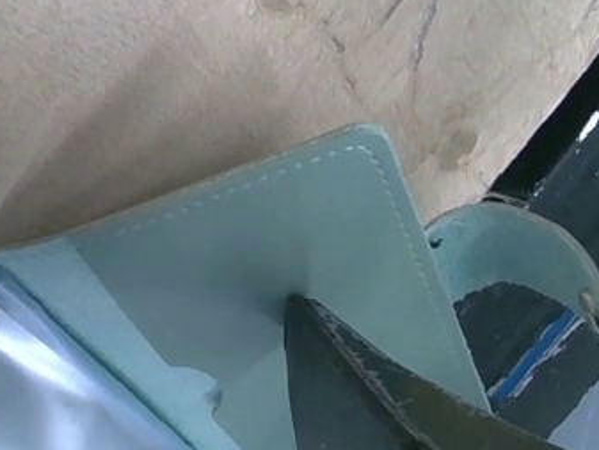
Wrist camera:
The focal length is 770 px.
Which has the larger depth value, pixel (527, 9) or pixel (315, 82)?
pixel (527, 9)
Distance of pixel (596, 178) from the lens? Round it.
0.25 metres
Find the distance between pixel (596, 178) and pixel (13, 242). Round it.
0.18 metres
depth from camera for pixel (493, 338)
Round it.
0.26 metres
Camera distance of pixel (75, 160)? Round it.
0.14 metres
